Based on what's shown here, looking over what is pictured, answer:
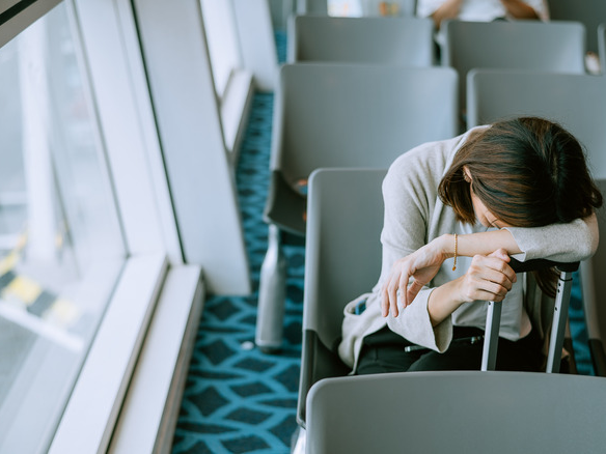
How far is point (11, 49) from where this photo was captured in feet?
6.28

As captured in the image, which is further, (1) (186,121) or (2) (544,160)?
(1) (186,121)

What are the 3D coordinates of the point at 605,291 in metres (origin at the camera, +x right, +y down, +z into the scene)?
(0.75, 0.16, 1.70)

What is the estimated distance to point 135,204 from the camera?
2.54 meters

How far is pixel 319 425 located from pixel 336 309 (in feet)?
2.36

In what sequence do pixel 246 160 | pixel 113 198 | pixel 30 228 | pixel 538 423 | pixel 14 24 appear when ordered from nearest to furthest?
pixel 538 423 < pixel 14 24 < pixel 30 228 < pixel 113 198 < pixel 246 160

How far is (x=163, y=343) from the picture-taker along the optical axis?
228 cm

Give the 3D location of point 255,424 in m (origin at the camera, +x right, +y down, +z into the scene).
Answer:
(-0.14, 0.61, 2.13)

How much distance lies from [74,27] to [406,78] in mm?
1113

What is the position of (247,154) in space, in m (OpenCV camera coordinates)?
(-0.32, -0.42, 4.02)

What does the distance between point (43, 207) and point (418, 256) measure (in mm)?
1415

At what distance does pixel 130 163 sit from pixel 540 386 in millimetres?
1815

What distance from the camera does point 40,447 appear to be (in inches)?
70.5

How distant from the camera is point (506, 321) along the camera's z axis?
4.92 ft

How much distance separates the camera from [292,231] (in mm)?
2132

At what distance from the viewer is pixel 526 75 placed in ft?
7.59

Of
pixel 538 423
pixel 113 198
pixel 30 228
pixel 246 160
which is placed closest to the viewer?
pixel 538 423

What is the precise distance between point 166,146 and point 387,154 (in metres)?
0.79

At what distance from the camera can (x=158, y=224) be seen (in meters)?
2.60

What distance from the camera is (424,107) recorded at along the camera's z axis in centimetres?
239

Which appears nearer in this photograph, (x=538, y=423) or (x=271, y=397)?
(x=538, y=423)

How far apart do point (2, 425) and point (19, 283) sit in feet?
1.34

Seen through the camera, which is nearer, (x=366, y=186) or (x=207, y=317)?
(x=366, y=186)
